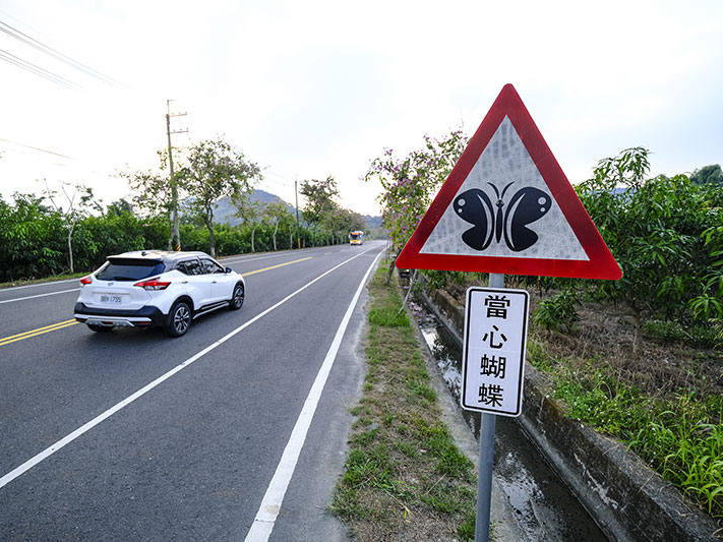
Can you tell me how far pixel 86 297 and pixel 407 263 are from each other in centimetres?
640

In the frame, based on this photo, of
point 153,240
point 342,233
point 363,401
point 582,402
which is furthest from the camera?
point 342,233

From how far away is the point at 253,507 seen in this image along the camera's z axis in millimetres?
2513

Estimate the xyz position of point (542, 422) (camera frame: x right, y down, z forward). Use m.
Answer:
(1.86, 1.56, 3.63)

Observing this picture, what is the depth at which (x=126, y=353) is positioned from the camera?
17.6 ft

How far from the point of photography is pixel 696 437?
277 cm

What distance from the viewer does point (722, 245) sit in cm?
316

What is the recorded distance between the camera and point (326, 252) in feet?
109

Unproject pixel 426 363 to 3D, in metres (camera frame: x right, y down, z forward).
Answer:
(1.01, 1.44, 5.48)

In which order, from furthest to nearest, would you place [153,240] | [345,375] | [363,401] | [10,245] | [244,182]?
[244,182] > [153,240] > [10,245] > [345,375] > [363,401]

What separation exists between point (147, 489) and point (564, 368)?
439 cm

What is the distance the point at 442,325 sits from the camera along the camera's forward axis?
818cm

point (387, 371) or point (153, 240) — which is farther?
point (153, 240)

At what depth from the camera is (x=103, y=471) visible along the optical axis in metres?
2.85

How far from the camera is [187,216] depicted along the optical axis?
2250 centimetres

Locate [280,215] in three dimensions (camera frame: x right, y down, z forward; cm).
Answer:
(-934, -641, 4000)

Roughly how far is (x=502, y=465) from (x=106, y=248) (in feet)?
62.7

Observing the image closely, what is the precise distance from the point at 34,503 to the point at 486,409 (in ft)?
10.7

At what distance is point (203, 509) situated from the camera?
2487 mm

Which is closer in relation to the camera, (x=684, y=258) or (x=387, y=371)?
(x=684, y=258)

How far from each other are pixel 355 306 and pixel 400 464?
249 inches

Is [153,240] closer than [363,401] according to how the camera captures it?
No

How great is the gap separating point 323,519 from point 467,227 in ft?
7.37
